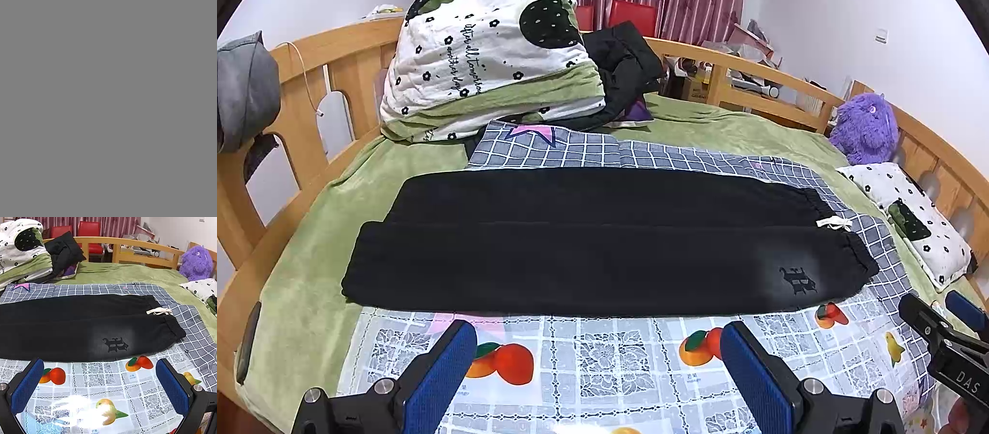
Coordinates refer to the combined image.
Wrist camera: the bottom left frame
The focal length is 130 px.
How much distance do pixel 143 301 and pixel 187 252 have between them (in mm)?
981

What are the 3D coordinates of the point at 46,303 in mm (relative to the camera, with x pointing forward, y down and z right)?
(514, -93, -262)

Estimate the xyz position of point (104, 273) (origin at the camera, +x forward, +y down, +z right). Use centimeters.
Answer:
(89.8, -37.0, -2.4)

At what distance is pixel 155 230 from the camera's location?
5.770 ft

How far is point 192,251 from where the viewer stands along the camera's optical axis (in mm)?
938

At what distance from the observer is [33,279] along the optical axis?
0.651 m

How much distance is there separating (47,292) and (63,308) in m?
0.216

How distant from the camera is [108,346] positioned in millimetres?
372

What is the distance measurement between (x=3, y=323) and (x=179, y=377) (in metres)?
0.561

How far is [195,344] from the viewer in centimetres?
42.4

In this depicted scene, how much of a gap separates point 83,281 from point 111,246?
1.311m

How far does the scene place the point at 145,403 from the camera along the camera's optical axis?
265mm

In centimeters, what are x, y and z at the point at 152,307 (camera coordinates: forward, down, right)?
(54.2, -7.4, 18.7)

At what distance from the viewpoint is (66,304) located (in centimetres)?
51.8

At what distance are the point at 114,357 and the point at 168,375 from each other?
10.84 inches

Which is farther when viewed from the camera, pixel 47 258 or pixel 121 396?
pixel 47 258

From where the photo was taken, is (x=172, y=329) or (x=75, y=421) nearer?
(x=75, y=421)

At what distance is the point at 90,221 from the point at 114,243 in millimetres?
1400

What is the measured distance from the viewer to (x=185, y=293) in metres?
0.829

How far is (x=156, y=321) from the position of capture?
0.460 meters

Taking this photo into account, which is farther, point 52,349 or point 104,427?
point 52,349

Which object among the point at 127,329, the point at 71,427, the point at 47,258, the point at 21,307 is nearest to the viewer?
the point at 71,427

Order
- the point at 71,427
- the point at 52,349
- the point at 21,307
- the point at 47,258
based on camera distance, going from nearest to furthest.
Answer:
the point at 71,427
the point at 52,349
the point at 21,307
the point at 47,258
